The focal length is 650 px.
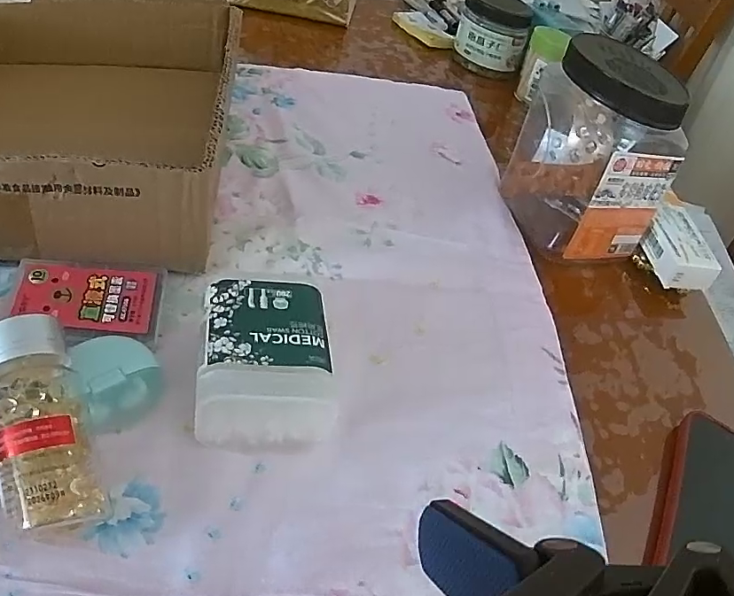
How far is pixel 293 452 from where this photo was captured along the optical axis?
0.309 m

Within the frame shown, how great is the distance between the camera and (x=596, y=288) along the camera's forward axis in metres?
0.455

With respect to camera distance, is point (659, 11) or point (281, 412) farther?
point (659, 11)

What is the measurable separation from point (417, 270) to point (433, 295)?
0.85 inches

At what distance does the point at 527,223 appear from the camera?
46.9 centimetres

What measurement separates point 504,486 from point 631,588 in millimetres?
248

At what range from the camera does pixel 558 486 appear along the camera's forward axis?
33.2 centimetres

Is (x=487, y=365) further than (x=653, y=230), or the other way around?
(x=653, y=230)

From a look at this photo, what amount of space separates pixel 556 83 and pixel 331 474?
29.6cm

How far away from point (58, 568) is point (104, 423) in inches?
3.04

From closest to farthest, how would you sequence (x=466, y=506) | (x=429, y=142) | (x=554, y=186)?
(x=466, y=506), (x=554, y=186), (x=429, y=142)

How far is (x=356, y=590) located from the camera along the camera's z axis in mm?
269

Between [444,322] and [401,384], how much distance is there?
5.8 cm

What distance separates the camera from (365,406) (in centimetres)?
33.7

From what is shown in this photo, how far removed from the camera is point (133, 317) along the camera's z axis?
33.0 centimetres

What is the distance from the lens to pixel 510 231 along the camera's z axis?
0.469 m

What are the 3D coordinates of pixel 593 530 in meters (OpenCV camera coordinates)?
(0.124, 0.116, 0.318)

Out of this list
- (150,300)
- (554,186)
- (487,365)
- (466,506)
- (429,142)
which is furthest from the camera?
(429,142)

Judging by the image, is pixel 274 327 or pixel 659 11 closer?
pixel 274 327

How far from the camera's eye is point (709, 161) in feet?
4.127

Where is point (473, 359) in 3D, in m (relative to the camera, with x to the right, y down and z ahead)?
(0.062, 0.034, 0.377)

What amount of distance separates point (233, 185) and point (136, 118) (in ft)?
0.318

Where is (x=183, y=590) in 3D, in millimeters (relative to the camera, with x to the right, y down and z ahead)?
(-73, 123, 249)
